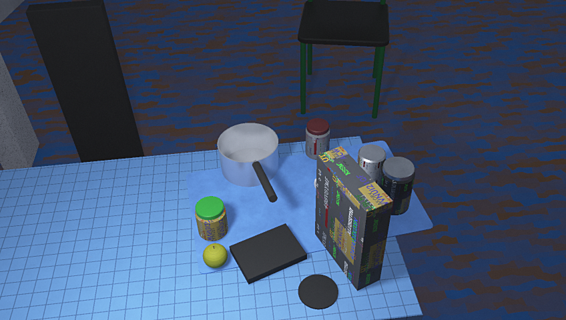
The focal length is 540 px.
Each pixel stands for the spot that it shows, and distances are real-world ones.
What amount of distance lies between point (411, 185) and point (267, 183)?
0.361 m

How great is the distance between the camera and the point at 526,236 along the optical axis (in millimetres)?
2247

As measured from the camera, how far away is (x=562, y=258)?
2160 millimetres

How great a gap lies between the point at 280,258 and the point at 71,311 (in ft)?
1.611

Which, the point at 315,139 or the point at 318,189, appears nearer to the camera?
the point at 318,189

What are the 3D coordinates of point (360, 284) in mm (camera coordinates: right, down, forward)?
(177, 284, 1232)

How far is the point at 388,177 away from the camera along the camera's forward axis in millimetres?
1333

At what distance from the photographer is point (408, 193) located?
136.5 centimetres

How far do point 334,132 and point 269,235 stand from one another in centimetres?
150.0

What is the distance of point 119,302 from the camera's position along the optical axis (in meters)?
1.241

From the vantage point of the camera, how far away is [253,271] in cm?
126.7

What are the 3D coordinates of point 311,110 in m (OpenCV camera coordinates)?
(0.153, -0.269, 2.921)

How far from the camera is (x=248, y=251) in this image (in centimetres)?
131.1

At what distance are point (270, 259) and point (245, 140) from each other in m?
0.433

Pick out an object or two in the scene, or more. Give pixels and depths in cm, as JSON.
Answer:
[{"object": "pot", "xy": [249, 149], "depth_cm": 161.4}, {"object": "box", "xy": [351, 217], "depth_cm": 113.6}, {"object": "jar", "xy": [317, 137], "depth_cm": 151.5}]

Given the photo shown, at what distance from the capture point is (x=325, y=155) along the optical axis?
3.897 ft

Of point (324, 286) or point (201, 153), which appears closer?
point (324, 286)

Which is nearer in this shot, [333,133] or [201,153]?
[201,153]
